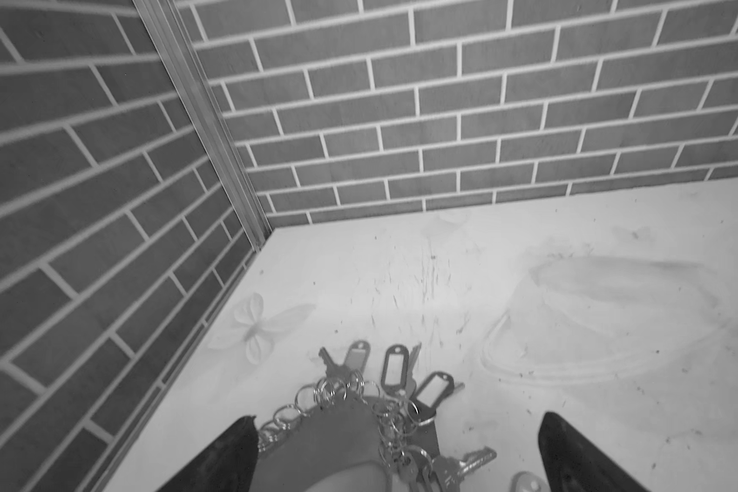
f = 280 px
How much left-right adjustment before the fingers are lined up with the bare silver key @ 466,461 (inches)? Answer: Right: 2.0 in.
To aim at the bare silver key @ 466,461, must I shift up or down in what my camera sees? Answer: Down.
